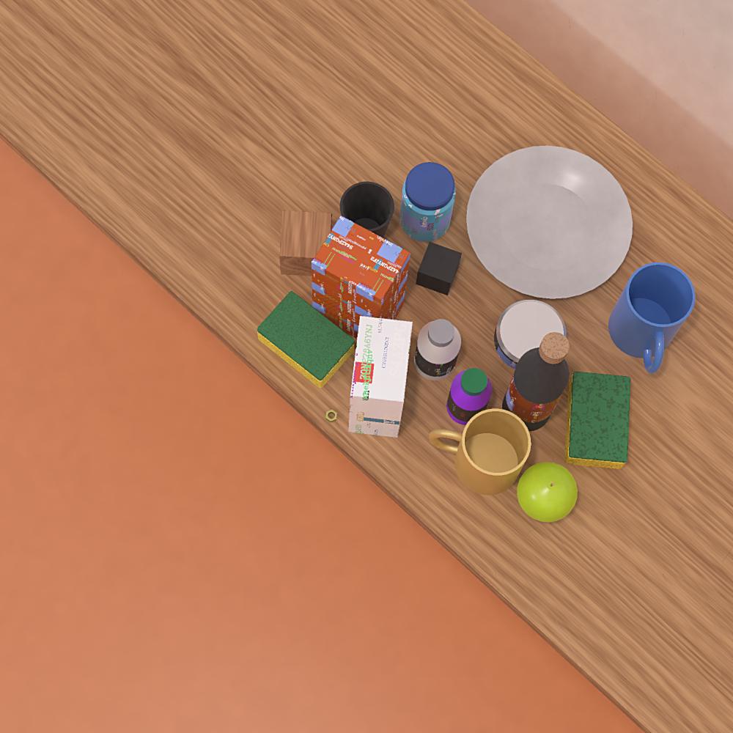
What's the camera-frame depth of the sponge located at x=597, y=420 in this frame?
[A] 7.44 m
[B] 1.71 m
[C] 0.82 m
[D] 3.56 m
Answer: [B] 1.71 m
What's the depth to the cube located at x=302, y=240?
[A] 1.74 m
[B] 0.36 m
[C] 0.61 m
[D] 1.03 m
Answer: [A] 1.74 m
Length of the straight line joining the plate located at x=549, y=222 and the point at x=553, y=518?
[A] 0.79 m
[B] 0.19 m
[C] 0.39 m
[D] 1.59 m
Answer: [C] 0.39 m
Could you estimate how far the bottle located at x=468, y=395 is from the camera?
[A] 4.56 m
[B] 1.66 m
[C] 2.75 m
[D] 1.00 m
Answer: [B] 1.66 m
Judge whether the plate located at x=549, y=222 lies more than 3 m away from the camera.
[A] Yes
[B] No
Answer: [B] No
